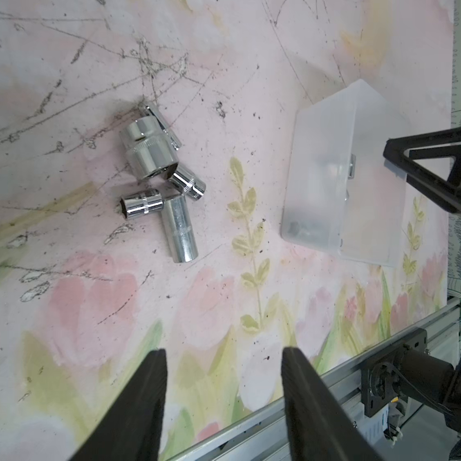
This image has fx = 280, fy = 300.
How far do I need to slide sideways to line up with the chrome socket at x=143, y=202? Left by 54mm
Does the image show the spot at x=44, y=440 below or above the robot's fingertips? Below
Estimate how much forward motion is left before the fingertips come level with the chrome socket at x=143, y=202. Roughly 105mm
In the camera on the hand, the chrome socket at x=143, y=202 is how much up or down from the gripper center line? Up by 8mm
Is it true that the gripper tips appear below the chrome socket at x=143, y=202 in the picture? Yes
